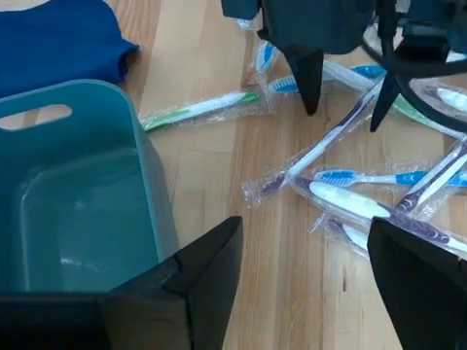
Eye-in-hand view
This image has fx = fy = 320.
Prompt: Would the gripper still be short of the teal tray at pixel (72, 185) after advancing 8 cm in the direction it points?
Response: yes

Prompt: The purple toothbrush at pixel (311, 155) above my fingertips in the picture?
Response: yes

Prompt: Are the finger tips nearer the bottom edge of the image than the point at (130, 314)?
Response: no

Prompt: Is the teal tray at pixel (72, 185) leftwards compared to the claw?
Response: yes

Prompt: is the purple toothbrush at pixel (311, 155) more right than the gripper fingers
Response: yes

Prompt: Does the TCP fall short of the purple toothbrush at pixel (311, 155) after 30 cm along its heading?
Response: no

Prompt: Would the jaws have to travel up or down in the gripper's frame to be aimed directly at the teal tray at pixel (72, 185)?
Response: down

